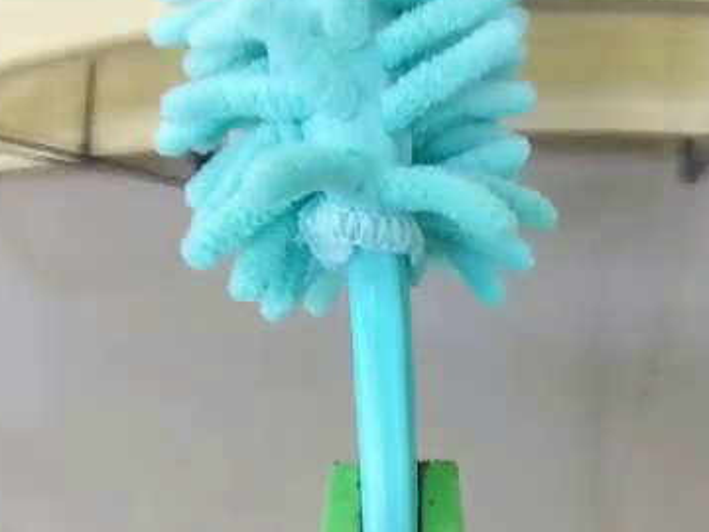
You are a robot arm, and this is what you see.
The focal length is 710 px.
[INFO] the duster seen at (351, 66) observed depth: 11.5 cm
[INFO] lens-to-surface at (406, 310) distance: 11.9 cm
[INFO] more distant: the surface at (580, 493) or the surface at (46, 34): The surface at (580, 493)
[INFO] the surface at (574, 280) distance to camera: 51.1 cm
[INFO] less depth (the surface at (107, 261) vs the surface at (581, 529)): The surface at (581, 529)
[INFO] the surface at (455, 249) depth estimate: 13.0 cm
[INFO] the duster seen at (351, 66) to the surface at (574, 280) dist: 43.0 cm
